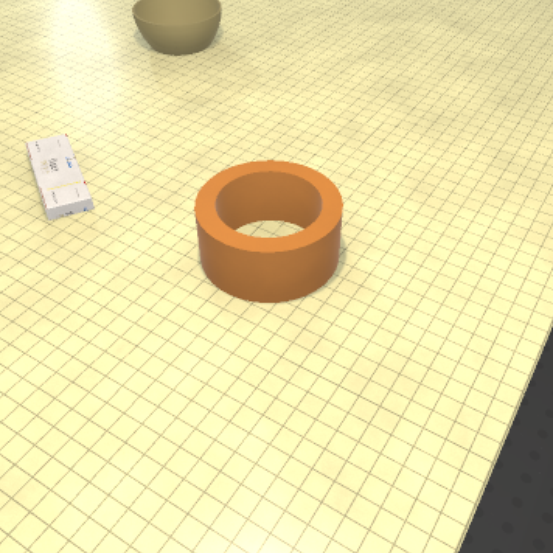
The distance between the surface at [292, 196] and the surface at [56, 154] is 0.219 m.
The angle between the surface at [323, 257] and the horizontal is 90 degrees.
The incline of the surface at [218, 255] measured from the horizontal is 90 degrees.
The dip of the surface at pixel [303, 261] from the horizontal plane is 90 degrees.
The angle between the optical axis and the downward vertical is 45 degrees.
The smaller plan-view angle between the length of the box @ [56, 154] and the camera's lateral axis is 66 degrees.
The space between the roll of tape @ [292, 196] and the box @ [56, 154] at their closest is 0.100 m.
